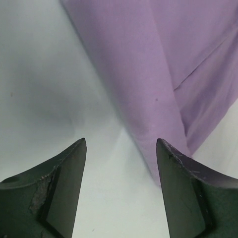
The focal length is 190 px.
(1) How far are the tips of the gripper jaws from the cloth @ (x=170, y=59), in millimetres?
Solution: Around 102 mm, I'd say.
